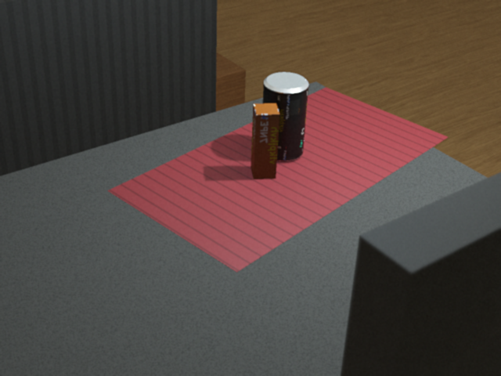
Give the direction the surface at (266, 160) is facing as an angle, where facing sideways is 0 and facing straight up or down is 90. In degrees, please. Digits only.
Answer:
0
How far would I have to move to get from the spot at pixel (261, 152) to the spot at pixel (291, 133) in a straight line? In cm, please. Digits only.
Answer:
7
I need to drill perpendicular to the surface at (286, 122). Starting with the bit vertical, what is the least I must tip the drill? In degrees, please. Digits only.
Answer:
90
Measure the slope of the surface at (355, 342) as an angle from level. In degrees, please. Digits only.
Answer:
90
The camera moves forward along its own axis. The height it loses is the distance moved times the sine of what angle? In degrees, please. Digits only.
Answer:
33
